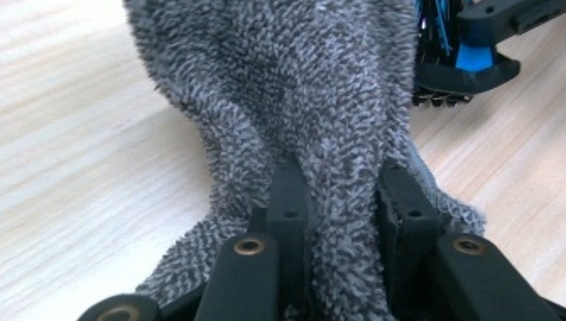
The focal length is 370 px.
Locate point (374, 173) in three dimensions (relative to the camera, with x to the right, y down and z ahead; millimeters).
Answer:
(20, 3, 79)

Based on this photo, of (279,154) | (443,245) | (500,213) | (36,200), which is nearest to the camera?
(443,245)

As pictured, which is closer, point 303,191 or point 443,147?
point 303,191

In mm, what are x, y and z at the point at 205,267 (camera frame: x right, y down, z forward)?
(-17, 24, 83)

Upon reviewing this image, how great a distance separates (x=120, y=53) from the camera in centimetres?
16.3

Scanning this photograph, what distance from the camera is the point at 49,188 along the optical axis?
0.447 feet

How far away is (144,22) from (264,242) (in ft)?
0.198

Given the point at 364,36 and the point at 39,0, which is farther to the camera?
the point at 39,0

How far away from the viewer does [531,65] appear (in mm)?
199

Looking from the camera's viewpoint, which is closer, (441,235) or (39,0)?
(441,235)

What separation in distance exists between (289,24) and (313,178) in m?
0.035

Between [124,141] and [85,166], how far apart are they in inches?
0.66

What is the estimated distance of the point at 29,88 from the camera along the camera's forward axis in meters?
0.151

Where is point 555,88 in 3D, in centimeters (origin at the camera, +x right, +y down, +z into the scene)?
(15.0, -4.0, 19.4)

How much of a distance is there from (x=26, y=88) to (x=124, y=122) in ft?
0.133

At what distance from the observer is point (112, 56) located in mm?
162

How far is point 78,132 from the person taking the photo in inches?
5.76

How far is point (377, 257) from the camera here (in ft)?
0.241

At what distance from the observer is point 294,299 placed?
0.073m

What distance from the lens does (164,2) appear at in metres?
0.088

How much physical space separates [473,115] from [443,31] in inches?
2.01

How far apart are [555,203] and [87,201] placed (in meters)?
0.201

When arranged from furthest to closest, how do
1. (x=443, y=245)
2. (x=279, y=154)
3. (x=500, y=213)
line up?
1. (x=500, y=213)
2. (x=279, y=154)
3. (x=443, y=245)
